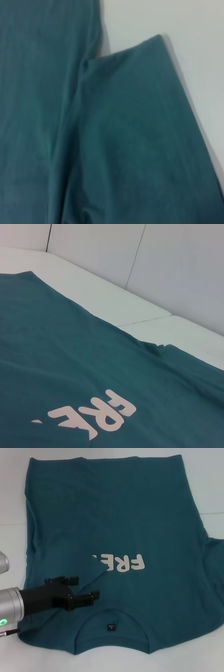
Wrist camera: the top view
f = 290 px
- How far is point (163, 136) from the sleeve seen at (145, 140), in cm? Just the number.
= 1.6
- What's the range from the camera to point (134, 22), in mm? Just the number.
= 291
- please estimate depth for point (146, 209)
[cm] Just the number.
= 22.5
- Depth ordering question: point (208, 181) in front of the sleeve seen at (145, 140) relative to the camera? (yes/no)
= Yes.
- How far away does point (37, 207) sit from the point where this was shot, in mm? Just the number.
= 274
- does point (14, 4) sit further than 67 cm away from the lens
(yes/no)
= No.
